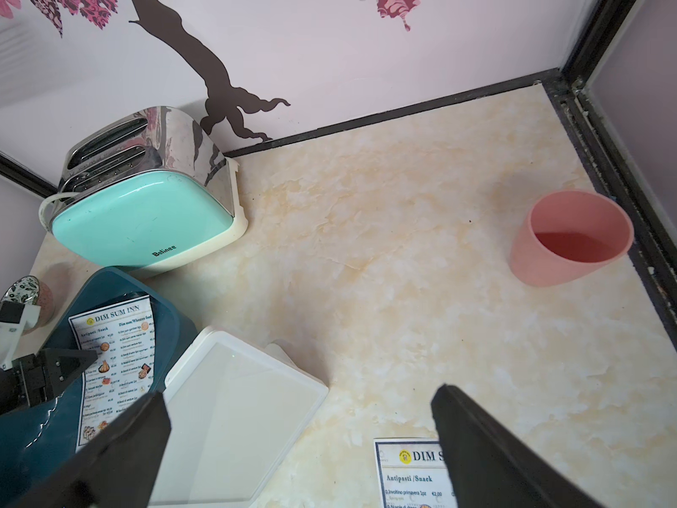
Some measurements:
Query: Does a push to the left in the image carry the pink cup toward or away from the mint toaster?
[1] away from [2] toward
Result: 2
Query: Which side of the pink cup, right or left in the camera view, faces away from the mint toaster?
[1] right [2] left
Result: 1
